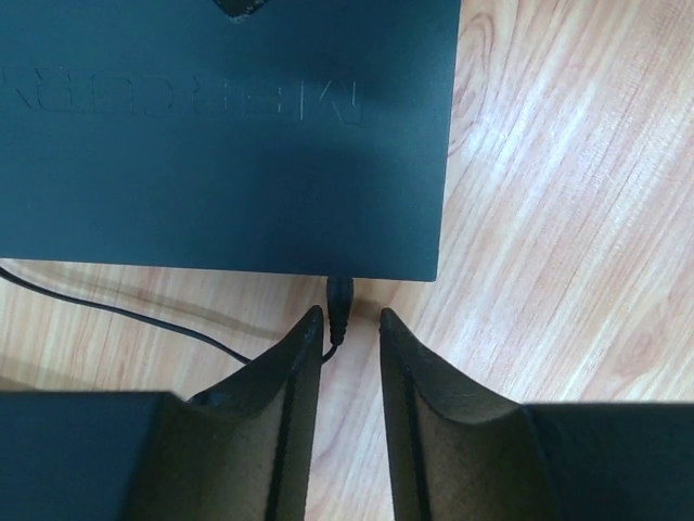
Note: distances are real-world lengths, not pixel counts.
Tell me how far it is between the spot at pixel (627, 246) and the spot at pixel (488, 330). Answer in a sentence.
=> Measured in 3D, the distance from the spot at pixel (627, 246) to the spot at pixel (488, 330) is 55 mm.
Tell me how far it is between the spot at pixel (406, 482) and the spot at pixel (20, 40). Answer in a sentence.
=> Measured in 3D, the distance from the spot at pixel (406, 482) to the spot at pixel (20, 40) is 146 mm.
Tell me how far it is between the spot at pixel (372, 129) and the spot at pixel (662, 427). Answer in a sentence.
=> Measured in 3D, the distance from the spot at pixel (372, 129) to the spot at pixel (662, 427) is 98 mm.
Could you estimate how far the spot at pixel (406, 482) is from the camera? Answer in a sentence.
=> Seen from the camera, the spot at pixel (406, 482) lies at a depth of 79 mm.
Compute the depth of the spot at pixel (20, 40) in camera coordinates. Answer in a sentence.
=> The spot at pixel (20, 40) is at a depth of 113 mm.
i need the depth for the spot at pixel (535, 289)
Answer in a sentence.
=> The camera is separated from the spot at pixel (535, 289) by 148 mm.
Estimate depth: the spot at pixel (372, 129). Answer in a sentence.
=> Measured from the camera, the spot at pixel (372, 129) is 115 mm away.
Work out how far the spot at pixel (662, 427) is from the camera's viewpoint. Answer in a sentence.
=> The spot at pixel (662, 427) is at a depth of 32 mm.
